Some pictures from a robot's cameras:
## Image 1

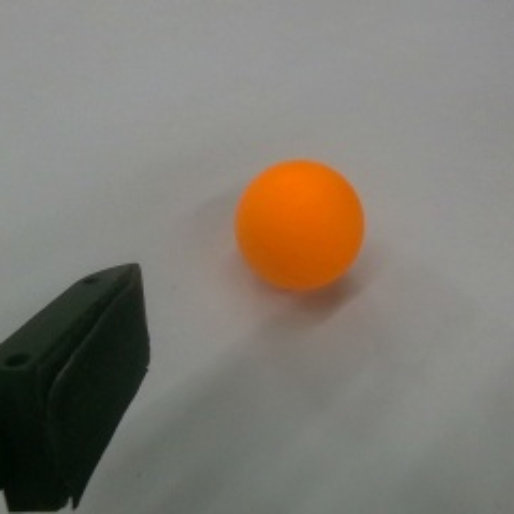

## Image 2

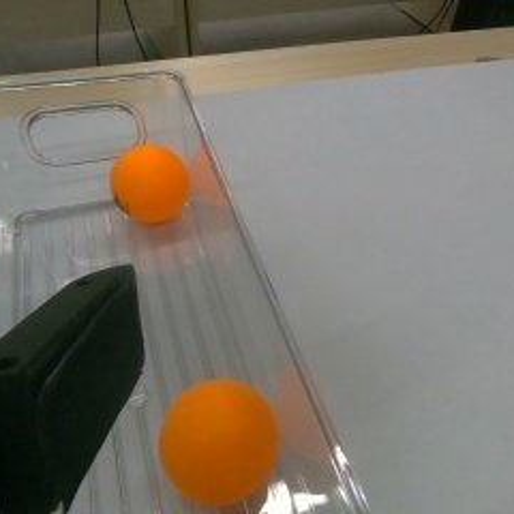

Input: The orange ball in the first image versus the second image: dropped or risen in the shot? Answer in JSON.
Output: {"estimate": "risen"}
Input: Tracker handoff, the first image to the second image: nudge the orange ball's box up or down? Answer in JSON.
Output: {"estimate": "down"}
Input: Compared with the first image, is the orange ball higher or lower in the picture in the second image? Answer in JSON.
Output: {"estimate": "lower"}
